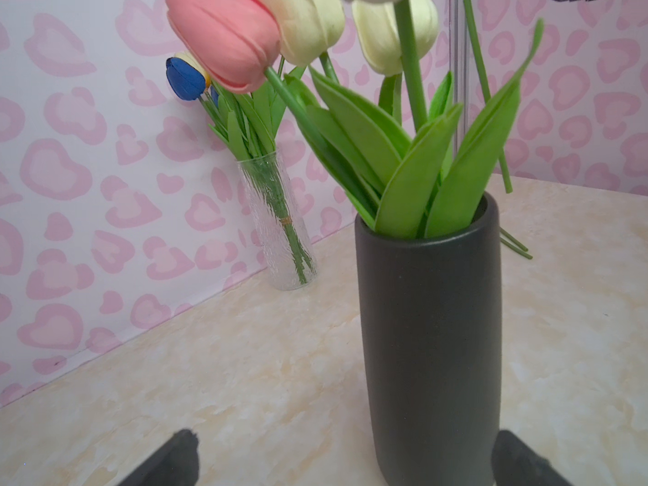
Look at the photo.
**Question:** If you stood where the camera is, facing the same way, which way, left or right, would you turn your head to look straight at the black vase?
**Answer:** right

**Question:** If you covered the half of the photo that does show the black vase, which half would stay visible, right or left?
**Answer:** left

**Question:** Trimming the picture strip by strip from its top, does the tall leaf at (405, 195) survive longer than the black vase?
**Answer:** no

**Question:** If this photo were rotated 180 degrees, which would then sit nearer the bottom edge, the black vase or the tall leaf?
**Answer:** the tall leaf

